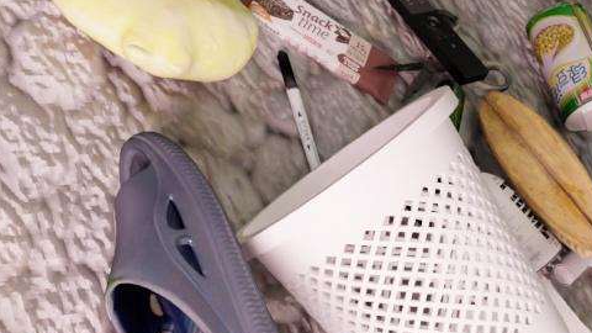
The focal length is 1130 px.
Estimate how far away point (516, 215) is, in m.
0.98
